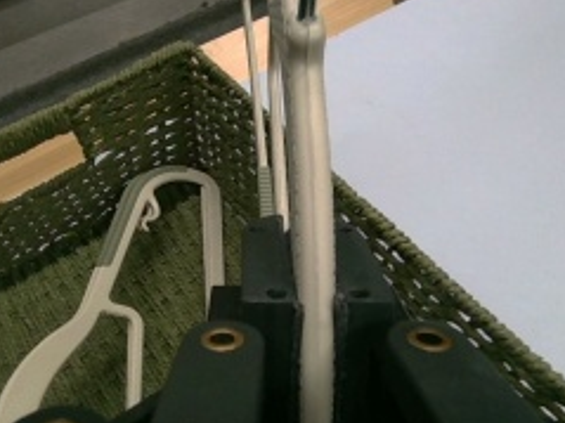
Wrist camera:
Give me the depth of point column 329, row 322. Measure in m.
0.081 metres

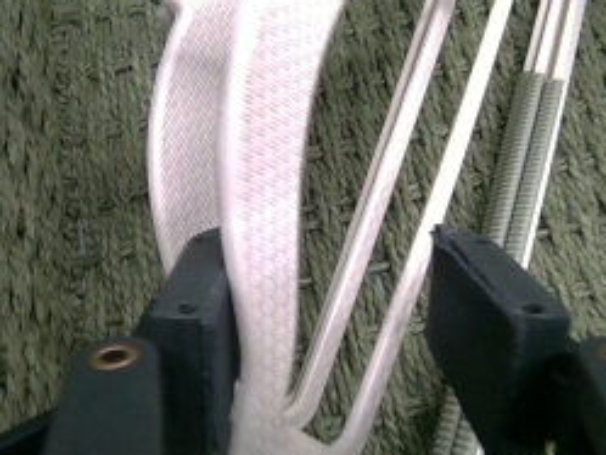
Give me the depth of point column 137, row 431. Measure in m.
0.054 metres

